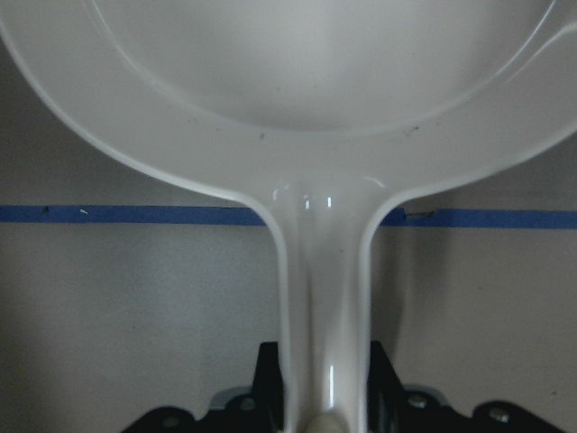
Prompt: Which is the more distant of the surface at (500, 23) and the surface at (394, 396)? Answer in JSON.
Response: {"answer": "surface at (500, 23)"}

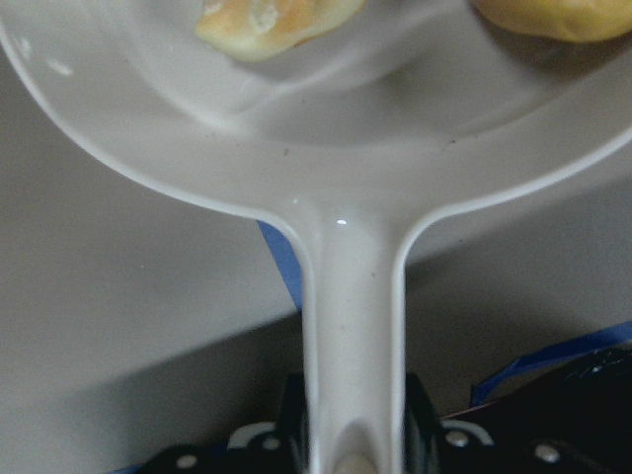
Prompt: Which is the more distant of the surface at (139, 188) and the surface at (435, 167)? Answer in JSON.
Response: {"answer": "surface at (139, 188)"}

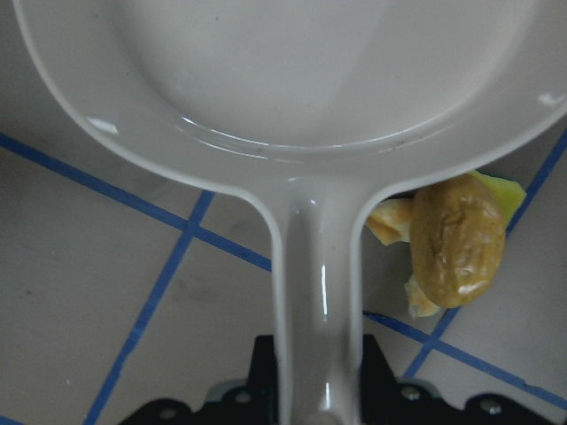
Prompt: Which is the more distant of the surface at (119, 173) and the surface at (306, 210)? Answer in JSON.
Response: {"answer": "surface at (119, 173)"}

